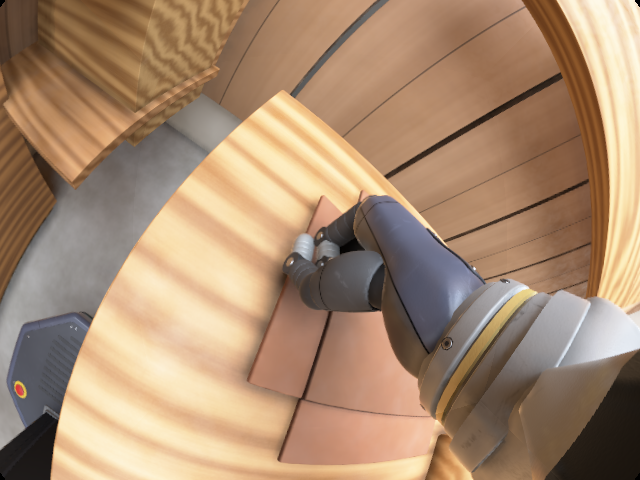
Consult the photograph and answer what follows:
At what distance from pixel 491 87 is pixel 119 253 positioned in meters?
1.305

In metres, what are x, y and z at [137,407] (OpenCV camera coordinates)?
(-0.115, 0.106, 0.092)

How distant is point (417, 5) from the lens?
0.332 metres

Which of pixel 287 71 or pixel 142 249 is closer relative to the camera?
pixel 142 249

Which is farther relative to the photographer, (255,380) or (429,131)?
(429,131)

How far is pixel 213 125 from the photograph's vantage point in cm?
88.2

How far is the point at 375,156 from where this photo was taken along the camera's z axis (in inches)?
29.28

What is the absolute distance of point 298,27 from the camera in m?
0.457

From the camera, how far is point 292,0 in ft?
1.283

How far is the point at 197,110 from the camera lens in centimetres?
82.9

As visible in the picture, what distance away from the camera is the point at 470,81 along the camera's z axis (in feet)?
1.443

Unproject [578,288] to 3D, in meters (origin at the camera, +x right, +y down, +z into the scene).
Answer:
(1.611, 0.302, 0.828)

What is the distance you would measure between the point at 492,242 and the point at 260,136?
3.411 feet

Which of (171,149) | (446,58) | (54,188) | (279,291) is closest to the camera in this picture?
(279,291)

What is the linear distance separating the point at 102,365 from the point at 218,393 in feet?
0.268

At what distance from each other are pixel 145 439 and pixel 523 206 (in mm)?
1078

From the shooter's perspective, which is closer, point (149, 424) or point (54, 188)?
point (149, 424)

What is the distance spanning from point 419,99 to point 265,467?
2.529 feet

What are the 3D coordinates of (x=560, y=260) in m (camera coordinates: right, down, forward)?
(1.204, 0.103, 0.755)

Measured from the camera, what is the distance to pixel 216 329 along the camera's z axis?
0.146m

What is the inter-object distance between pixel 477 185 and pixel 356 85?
51.8 cm

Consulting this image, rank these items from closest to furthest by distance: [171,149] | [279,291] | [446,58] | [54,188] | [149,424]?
[149,424] → [279,291] → [446,58] → [54,188] → [171,149]

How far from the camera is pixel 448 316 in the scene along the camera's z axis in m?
0.065
